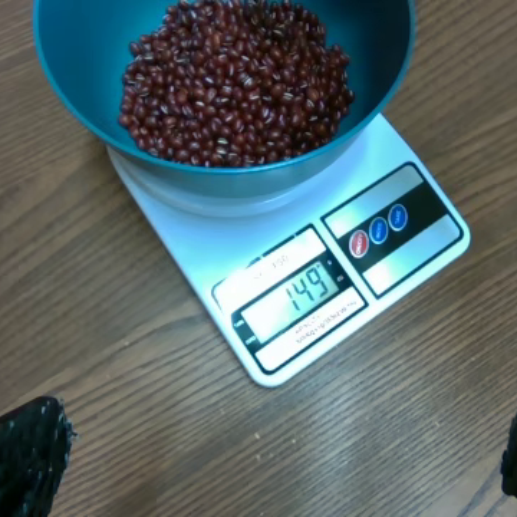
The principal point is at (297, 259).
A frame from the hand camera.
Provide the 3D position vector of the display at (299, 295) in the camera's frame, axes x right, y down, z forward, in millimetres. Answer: 2, 19, 253
